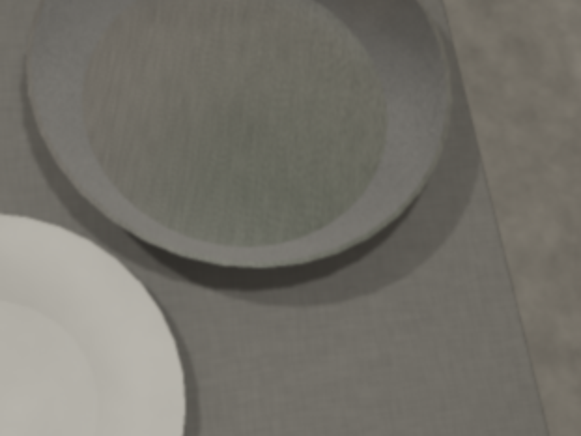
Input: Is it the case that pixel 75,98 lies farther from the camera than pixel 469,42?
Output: No
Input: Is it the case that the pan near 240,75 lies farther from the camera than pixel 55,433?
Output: Yes
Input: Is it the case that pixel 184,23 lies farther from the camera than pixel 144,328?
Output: Yes
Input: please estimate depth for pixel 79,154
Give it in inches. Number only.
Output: 19.0
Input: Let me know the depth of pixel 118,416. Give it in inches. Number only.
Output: 17.5
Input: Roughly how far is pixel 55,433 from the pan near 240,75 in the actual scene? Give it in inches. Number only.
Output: 9.4
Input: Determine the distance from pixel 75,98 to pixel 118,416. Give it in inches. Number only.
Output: 7.4
